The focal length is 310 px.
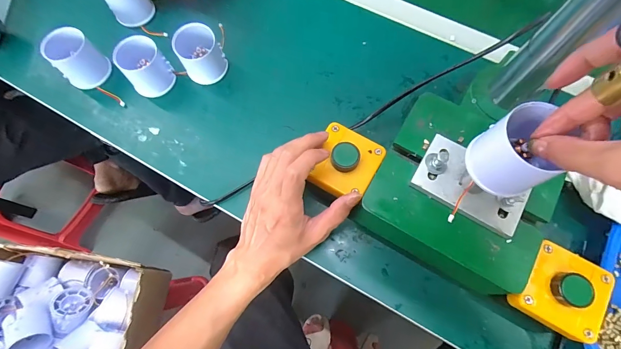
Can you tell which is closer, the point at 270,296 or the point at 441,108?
the point at 441,108

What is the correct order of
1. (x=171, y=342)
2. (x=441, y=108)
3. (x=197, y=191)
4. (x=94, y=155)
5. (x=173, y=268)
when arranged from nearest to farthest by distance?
(x=171, y=342) → (x=441, y=108) → (x=197, y=191) → (x=94, y=155) → (x=173, y=268)

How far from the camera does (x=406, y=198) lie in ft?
0.996

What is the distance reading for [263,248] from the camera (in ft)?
1.012

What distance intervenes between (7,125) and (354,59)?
60.7cm

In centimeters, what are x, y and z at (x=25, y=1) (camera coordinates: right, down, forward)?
(-39.3, -23.9, 43.0)

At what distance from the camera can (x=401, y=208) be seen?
0.302 meters

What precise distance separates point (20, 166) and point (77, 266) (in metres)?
0.304

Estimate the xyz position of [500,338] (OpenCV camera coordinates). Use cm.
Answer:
(19.2, 16.6, 31.6)

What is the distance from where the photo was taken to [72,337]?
0.470m

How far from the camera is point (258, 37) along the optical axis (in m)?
0.435

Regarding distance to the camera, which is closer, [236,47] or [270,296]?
[236,47]

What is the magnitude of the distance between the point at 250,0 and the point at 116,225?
2.920ft

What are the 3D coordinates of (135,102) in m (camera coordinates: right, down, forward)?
(-0.222, -0.091, 0.397)

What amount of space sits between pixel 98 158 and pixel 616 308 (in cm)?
108.9

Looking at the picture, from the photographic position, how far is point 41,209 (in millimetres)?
893

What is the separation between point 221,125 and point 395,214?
23.8cm

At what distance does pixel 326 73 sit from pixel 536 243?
1.005 ft

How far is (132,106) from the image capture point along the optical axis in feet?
1.299

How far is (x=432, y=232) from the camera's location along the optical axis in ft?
0.973

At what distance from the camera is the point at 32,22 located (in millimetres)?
433

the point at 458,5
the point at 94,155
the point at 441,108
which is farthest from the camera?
the point at 94,155

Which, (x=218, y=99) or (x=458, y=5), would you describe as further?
(x=458, y=5)
